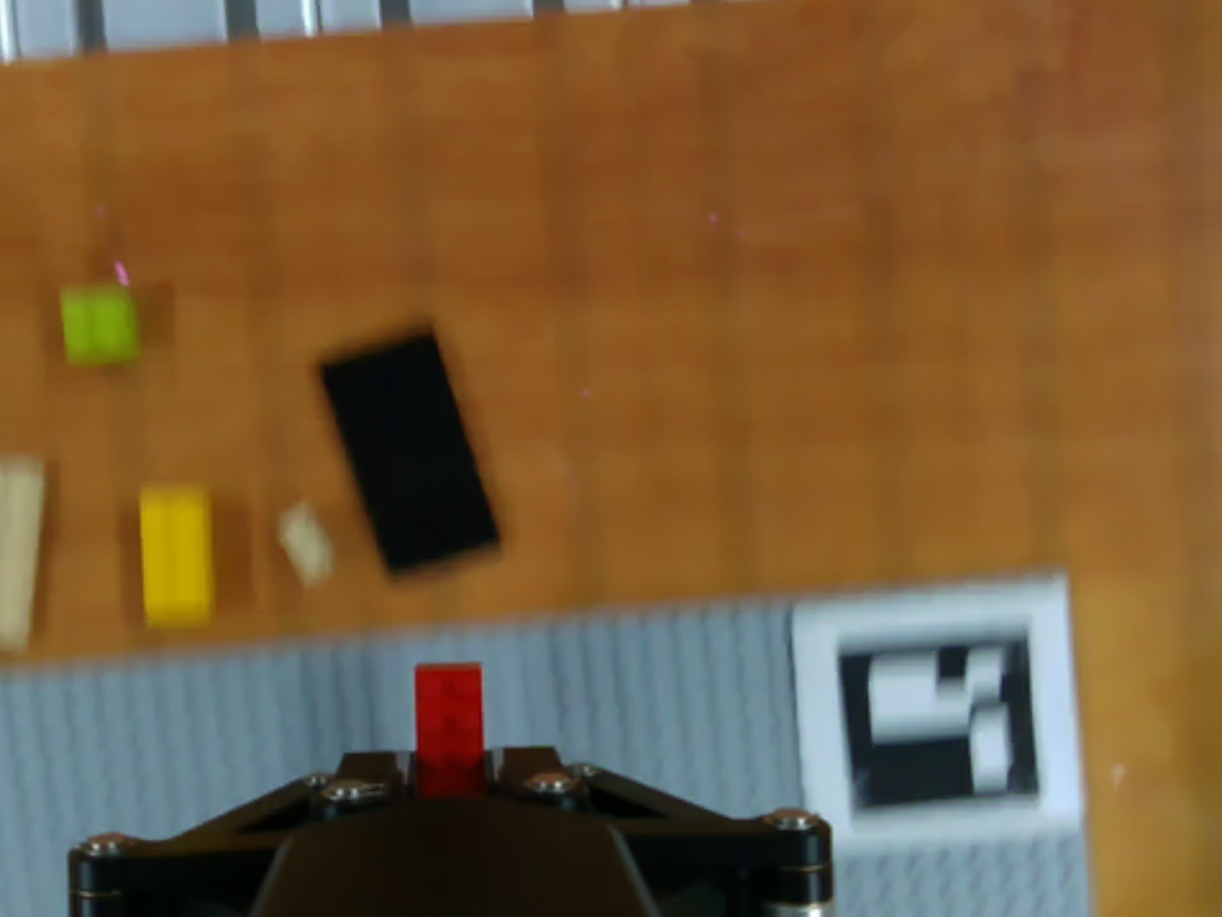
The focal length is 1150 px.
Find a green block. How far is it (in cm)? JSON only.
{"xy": [98, 306], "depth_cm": 29.6}
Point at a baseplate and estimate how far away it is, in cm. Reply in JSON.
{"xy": [70, 751], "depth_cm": 31.1}
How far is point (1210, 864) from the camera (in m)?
0.308
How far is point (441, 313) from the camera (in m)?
0.305
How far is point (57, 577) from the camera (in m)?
0.311
